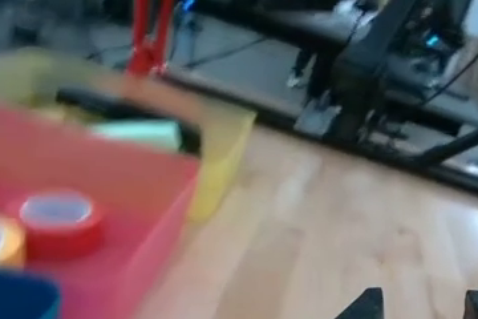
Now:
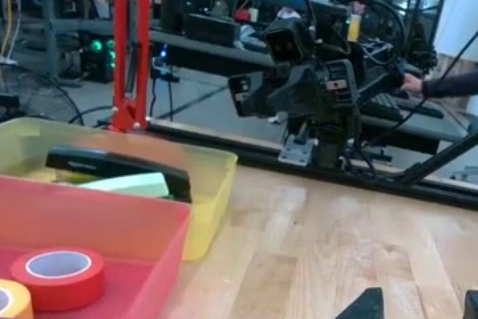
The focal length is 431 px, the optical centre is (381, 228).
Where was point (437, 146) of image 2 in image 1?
[459, 129]
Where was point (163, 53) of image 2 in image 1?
[190, 1]
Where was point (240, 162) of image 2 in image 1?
[257, 123]
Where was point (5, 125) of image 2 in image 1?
[18, 53]
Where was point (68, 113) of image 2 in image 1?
[86, 49]
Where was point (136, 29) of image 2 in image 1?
out of view
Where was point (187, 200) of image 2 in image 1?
[197, 155]
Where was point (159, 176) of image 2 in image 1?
[171, 126]
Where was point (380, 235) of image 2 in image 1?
[393, 216]
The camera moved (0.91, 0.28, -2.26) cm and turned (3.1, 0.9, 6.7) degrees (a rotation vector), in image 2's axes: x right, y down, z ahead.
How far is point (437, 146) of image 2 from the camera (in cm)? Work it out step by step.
In image 1: (459, 129)
Lens distortion: small
Corrected for the turn = (459, 129) rotated by (-3.1, -0.9, -6.7) degrees = (441, 146)
Parallax in x = 441 − 437 = 4 px, too small to triangulate
Estimated depth ≈ 110.4 cm
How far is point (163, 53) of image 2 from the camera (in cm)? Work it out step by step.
In image 1: (190, 1)
Lens distortion: small
Corrected for the turn = (190, 1) rotated by (-3.1, -0.9, -6.7) degrees = (163, 52)
Parallax in y = 52 − 53 = -1 px, too small to triangulate
Estimated depth ≈ 105.5 cm
